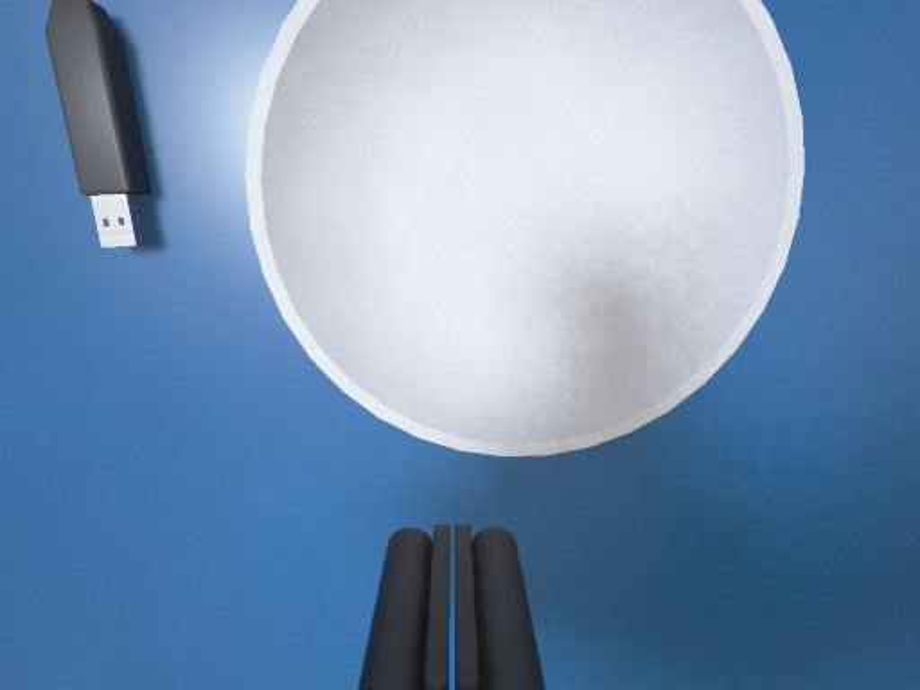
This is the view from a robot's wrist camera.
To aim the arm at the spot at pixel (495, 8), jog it 0.9cm to the right and 10.0cm up.
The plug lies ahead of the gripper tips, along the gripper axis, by 5.2cm.
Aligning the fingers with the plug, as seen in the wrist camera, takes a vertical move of 7.8cm up.
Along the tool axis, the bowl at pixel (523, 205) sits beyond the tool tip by 5.8cm.
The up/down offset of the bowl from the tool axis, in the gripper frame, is 6.0cm up.
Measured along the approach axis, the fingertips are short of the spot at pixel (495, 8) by 5.3cm.
